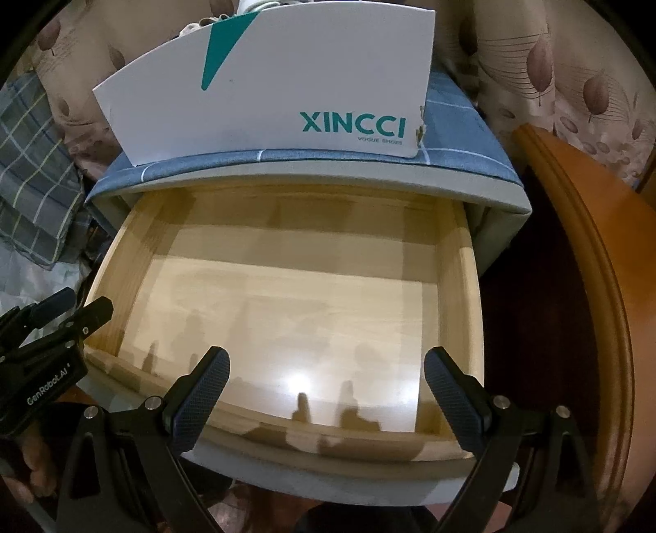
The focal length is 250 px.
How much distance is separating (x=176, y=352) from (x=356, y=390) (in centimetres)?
20.4

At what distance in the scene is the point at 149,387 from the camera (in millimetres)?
162

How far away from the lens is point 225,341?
252 mm

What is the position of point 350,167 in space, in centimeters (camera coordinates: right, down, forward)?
(1.6, -7.8, 16.7)

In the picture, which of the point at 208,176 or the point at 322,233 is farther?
the point at 322,233

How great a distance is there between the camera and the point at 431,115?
207 mm

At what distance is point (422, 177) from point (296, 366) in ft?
0.661

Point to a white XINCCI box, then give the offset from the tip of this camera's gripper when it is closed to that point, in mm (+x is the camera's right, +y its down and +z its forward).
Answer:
(267, 94), offset (-42, -160, 5)

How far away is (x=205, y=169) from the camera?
0.590ft

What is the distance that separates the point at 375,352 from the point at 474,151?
0.211m

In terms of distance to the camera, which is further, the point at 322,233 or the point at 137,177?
the point at 322,233

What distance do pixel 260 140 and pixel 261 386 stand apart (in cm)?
22.3

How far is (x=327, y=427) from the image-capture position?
201 mm

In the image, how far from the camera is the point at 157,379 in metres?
0.211

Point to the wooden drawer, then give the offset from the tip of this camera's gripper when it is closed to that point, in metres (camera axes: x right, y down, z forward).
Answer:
[458,287], offset (0.115, -0.028, 0.073)

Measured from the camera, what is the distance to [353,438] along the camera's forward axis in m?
0.141

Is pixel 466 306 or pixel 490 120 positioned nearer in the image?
pixel 466 306

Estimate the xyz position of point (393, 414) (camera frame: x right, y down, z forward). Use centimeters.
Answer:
(6.3, 13.0, 20.9)

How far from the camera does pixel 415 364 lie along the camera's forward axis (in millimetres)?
230

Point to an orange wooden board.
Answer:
[594,245]
